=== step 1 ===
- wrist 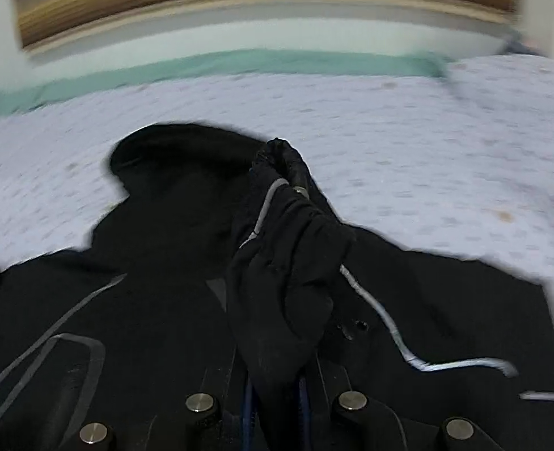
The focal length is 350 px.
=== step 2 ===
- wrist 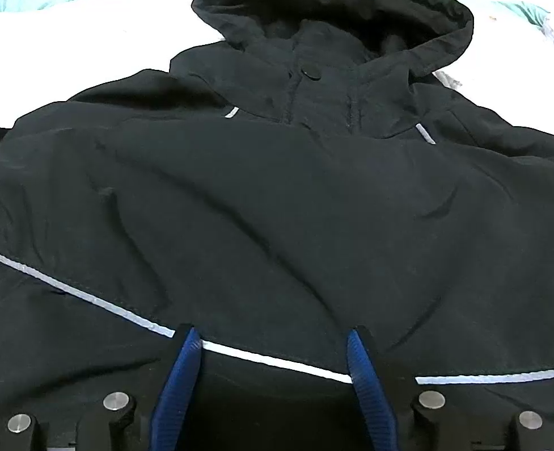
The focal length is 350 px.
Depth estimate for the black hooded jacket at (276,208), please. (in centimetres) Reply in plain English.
The range from the camera to the black hooded jacket at (276,208) is 13.9 centimeters.
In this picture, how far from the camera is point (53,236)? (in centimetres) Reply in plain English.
By my estimate, point (53,236) is 13.8 centimeters from the camera.
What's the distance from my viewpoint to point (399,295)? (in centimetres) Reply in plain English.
The range from the camera to point (399,295) is 12.1 centimeters.
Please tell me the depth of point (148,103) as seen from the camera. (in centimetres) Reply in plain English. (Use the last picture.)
Looking through the camera, point (148,103) is about 21.3 centimeters away.
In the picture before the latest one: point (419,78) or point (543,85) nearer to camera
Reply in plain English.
Between point (419,78) and point (543,85), the one more in the foreground is point (543,85).
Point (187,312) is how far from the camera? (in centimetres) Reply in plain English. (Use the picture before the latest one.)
Looking through the camera, point (187,312) is about 33.8 centimeters away.
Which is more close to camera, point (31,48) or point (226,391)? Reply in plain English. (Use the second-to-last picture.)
From the camera's viewpoint, the closer of point (31,48) and point (226,391) is point (226,391).
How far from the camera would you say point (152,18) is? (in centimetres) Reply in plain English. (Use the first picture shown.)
Point (152,18) appears at a camera distance of 73.2 centimeters.
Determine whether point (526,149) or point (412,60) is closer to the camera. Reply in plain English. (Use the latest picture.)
Between point (412,60) and point (526,149), the nearer to the camera turns out to be point (526,149).
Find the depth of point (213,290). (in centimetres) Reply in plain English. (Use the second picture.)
The estimated depth of point (213,290) from the camera is 12.5 centimeters.
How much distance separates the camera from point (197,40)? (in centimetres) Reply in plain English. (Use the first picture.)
The photo places point (197,40) at a depth of 80.1 centimeters.
